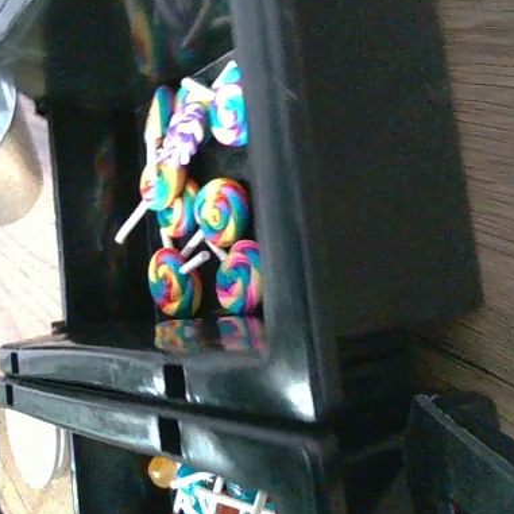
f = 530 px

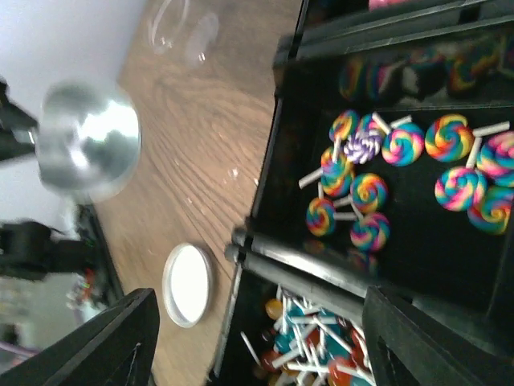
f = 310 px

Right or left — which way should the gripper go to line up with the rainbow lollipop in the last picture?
right
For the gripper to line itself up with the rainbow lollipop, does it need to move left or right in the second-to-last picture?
left
